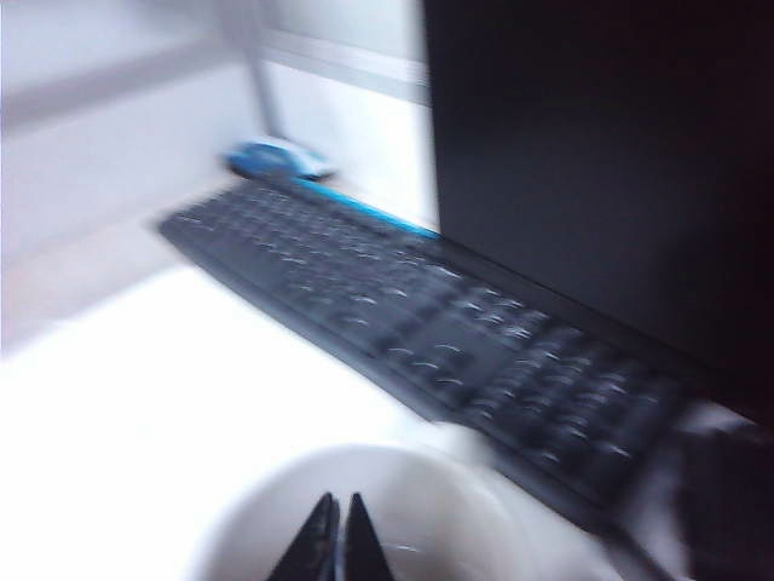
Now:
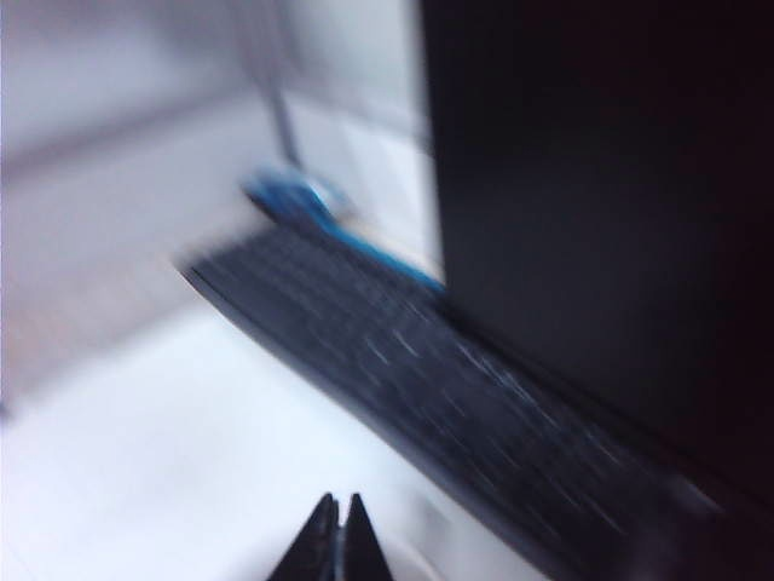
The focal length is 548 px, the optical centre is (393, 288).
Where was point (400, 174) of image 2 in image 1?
[386, 134]
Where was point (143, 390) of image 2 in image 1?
[113, 343]
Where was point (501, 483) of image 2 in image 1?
[500, 415]
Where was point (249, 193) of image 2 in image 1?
[228, 161]
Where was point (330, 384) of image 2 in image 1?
[315, 328]
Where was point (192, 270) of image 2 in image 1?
[167, 226]
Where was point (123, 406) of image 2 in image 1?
[92, 359]
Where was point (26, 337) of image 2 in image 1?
out of view
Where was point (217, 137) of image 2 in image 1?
[193, 101]
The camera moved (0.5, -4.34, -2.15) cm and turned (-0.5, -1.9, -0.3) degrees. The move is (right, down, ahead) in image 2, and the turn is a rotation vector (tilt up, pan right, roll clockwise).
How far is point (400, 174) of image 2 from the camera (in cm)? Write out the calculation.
Match in image 1: (386, 134)
Lens distortion: small
Corrected for the turn = (386, 134) rotated by (0.5, 1.9, 0.3) degrees = (405, 129)
Shift in y = 129 - 174 = -45 px
Pixels from centre = 129 - 288 = -159 px
Depth = (focal length × move down - pixels from centre × move ahead) / shift = (548 × (-4.34) - (-159) × (-2.15)) / (-45) = (-2378.32 - 341.85) / (-45) = -2720.17 / (-45) = 60.4 cm
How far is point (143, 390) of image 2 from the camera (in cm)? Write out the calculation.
Match in image 1: (113, 343)
Lens distortion: small
Corrected for the turn = (113, 343) rotated by (0.5, 1.9, 0.3) degrees = (135, 336)
Shift in y = 336 - 390 = -54 px
Pixels from centre = 336 - 288 = 48 px
Depth = (focal length × move down - pixels from centre × move ahead) / shift = (548 × (-4.34) - 48 × (-2.15)) / (-54) = (-2378.32 - (-103.2)) / (-54) = -2275.12 / (-54) = 42.1 cm
